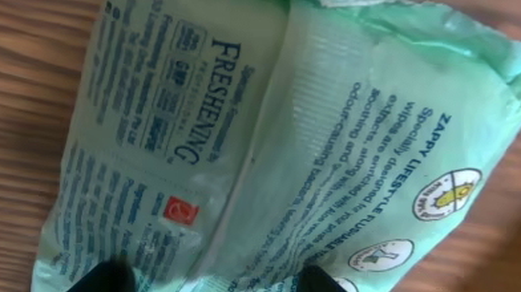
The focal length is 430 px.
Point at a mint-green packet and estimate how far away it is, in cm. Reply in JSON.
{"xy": [305, 108], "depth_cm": 7.8}
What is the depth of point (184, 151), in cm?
8.3
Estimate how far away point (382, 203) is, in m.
0.087
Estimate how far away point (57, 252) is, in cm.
10.1
